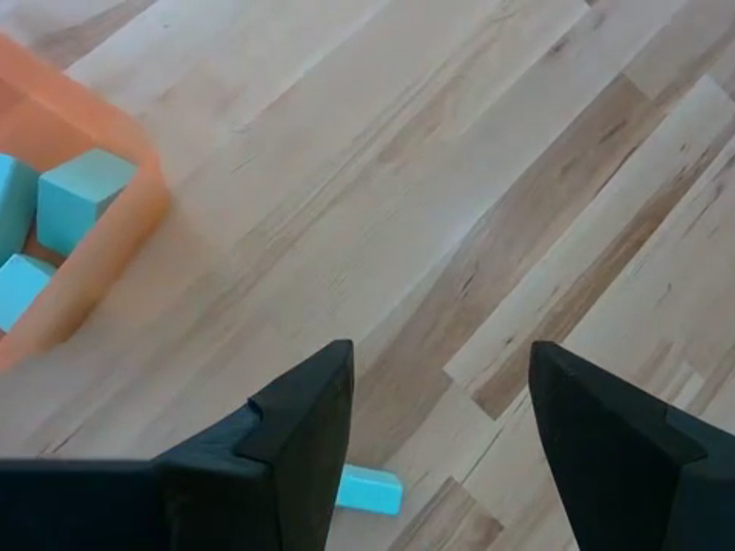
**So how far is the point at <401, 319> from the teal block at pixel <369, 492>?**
94mm

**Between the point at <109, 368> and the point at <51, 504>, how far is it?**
260mm

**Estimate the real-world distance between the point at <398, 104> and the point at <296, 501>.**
276mm

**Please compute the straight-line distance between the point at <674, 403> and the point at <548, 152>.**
178mm

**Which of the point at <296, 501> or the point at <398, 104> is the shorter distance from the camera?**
the point at <296, 501>

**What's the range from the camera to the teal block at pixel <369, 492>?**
243mm

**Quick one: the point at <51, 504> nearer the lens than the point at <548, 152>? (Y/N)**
Y

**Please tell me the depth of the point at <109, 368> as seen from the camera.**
269mm

